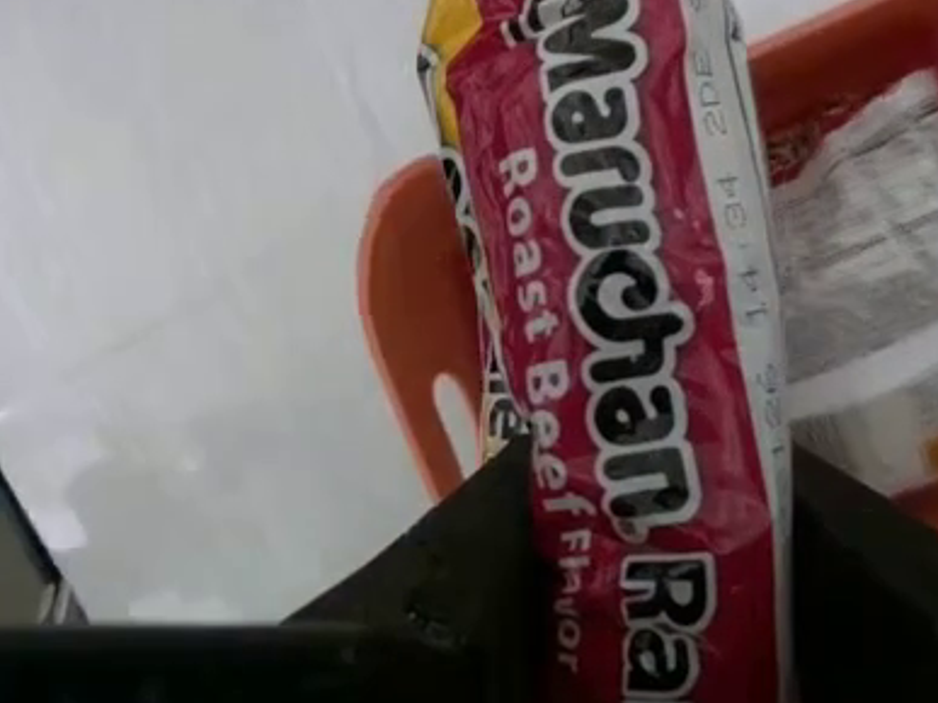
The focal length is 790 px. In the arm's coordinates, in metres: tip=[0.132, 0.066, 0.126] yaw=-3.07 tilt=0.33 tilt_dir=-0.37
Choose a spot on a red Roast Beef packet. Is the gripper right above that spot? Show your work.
Red Roast Beef packet: pixel (614, 374)
Going straight down, the gripper lands at: (629, 462)
Offset right in the picture ~ 0.005 m
Offset up in the picture ~ 0.022 m
Picture right, in the arm's axes = (cos(yaw), sin(yaw)) = (cos(-3.07), sin(-3.07)) = (-0.997, -0.072)
Picture up, in the arm's axes = (-sin(yaw), cos(yaw)) = (0.072, -0.997)
Move = offset right * picture right + offset up * picture up = 0.005 * (-0.997, -0.072) + 0.022 * (0.072, -0.997) = (-0.003, -0.022) m
Target = tip + move = (0.132, 0.066) + (-0.003, -0.022) = (0.129, 0.044) m
Distance to move = sqrt((-0.003)**2 + (-0.022)**2) = 0.022 m
Lined up (within 0.02 m)? 0.022 >= 0.02, so no
